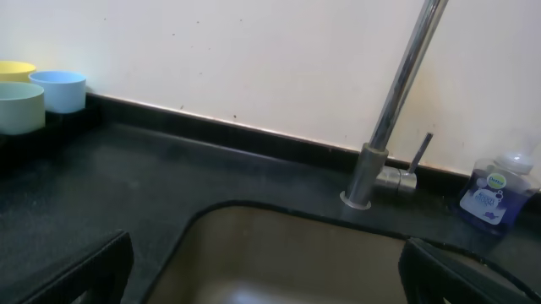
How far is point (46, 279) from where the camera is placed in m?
0.065

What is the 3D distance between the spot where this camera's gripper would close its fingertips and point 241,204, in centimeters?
29.1

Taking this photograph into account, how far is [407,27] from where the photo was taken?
16.40 inches

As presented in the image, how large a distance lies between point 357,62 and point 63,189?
1.484 feet

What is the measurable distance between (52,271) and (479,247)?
492 millimetres

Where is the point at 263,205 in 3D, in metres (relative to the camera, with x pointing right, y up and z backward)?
(-0.008, -0.072, -0.389)

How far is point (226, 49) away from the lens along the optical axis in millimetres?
456

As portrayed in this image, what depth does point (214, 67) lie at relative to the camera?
1.543ft

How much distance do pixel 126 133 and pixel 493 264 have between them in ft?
1.976

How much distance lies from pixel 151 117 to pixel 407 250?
49.9cm

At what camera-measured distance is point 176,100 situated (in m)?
0.502

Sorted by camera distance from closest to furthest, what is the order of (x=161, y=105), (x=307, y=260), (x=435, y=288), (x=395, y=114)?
(x=435, y=288) < (x=395, y=114) < (x=307, y=260) < (x=161, y=105)

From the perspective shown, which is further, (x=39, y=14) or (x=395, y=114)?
(x=39, y=14)

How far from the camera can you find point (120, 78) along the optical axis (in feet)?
1.624

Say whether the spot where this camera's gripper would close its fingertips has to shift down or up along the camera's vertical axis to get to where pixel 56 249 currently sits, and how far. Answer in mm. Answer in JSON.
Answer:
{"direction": "down", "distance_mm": 61}

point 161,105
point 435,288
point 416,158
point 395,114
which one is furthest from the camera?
point 161,105

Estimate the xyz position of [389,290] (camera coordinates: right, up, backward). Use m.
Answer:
(0.179, -0.204, -0.410)

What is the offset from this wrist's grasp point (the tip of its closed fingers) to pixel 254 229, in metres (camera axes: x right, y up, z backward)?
(-0.022, -0.076, -0.296)

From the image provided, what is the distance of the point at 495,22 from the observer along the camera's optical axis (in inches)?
16.04

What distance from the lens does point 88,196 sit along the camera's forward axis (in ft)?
1.103

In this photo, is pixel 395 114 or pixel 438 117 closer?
pixel 395 114

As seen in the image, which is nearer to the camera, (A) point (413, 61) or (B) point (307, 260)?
(A) point (413, 61)

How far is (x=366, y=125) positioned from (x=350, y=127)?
28 millimetres

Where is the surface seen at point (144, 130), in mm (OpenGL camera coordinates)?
(-232, 45, -514)

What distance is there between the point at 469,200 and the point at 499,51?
0.237 m

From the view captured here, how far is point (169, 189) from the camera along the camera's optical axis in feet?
1.242

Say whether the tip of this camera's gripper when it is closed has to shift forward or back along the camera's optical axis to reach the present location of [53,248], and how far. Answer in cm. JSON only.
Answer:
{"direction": "forward", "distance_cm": 16.5}
